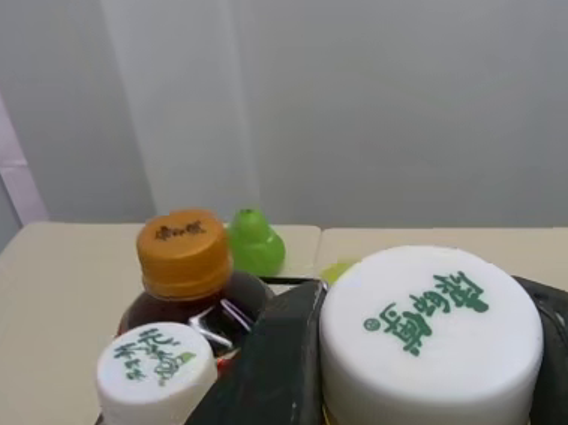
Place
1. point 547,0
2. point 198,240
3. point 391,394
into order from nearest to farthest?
point 391,394
point 198,240
point 547,0

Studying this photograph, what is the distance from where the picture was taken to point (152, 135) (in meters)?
0.863

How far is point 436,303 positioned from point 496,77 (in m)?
0.879

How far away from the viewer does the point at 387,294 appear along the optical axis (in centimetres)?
8.4

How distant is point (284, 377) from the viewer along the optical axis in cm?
6.7

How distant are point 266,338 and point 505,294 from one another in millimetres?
34

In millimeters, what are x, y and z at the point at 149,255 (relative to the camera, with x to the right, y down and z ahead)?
(-44, 14, 201)

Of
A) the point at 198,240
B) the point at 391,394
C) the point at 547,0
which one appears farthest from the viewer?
the point at 547,0

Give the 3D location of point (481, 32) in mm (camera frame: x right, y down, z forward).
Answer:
(294, -268, 853)

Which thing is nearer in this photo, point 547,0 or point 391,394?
point 391,394

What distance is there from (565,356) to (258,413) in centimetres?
3.7

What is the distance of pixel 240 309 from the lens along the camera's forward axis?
0.697ft

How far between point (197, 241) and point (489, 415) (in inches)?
5.75

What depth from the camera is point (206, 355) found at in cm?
16.6

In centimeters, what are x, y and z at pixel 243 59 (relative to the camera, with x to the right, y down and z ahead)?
(-5.9, -23.9, 95.1)

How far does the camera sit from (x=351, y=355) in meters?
0.074

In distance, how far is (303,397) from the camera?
6.4cm

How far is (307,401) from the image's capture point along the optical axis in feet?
0.220

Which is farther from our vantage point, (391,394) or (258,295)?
(258,295)

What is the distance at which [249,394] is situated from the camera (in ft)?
0.214
